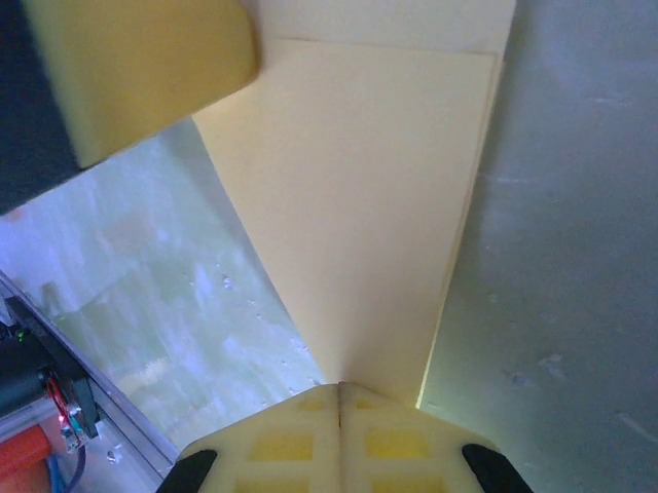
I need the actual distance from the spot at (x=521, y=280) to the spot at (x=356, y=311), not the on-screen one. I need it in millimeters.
36 millimeters

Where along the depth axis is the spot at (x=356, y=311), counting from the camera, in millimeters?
87 millimeters

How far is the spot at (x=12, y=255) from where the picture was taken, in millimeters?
356 millimeters

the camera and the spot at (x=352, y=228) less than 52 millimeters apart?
No

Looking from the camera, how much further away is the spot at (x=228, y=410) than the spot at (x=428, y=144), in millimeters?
85 millimeters

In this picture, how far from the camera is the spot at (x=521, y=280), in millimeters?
62 millimeters

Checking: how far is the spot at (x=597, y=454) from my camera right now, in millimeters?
63 millimeters

